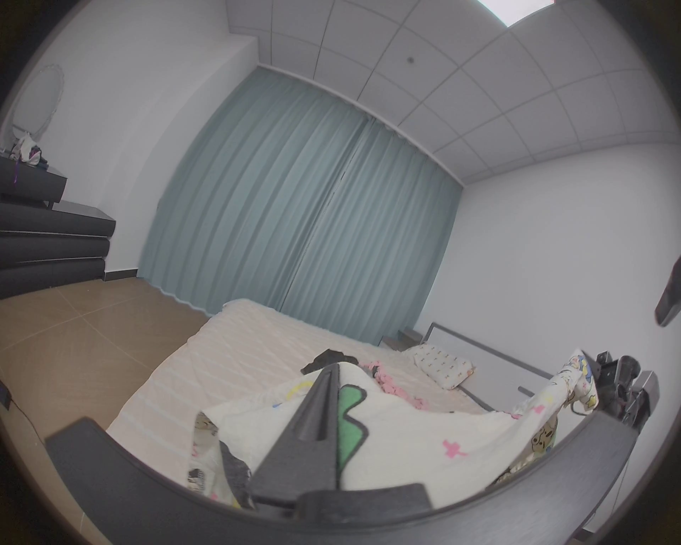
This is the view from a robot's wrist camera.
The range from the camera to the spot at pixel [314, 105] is 65.8 inches.
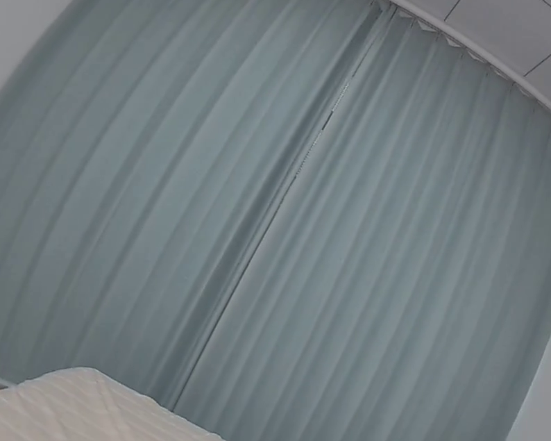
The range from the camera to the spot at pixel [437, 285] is 65.4 inches.
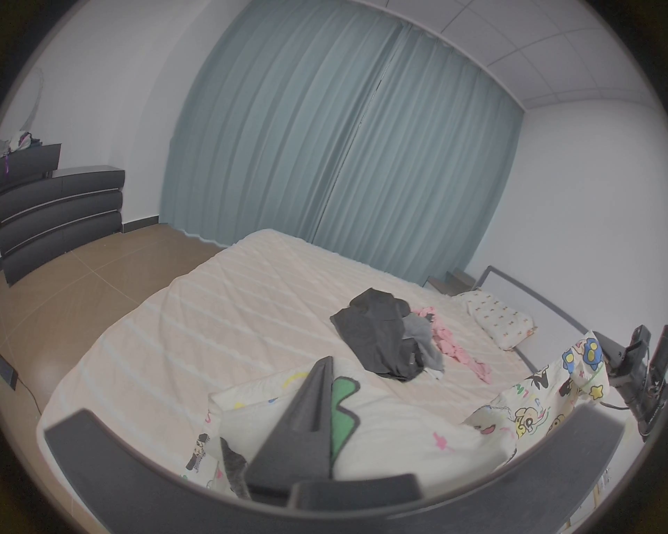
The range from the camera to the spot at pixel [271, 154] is 51.2 inches.
